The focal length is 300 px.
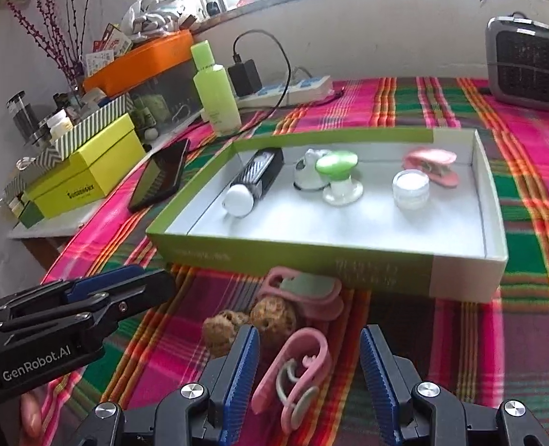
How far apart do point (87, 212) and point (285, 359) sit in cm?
46.1

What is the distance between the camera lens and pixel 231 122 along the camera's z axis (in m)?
0.447

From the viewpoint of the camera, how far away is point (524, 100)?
0.922ft

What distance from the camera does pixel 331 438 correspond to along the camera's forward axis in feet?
0.348

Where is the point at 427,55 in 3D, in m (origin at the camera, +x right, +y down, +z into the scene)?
(0.300, -0.361, 0.492)

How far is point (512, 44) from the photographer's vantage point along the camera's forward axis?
24.7 cm

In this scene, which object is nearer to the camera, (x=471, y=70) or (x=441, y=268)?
(x=441, y=268)

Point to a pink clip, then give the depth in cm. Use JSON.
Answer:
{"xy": [294, 377], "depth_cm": 12.4}

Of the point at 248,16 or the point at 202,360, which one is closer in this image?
the point at 202,360

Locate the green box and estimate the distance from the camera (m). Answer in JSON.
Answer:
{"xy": [309, 258], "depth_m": 0.160}

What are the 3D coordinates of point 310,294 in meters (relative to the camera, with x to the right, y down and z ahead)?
(0.018, 0.036, 0.147)

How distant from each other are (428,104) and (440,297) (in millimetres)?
317

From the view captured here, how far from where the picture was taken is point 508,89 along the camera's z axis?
289mm

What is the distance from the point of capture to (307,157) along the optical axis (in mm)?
254

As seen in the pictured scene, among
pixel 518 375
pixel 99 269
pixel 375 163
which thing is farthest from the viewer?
pixel 99 269

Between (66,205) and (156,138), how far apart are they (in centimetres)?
25.2

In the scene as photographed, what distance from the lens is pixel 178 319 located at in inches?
7.58

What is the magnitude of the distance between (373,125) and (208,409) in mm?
330

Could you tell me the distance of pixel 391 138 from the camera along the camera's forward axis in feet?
0.784
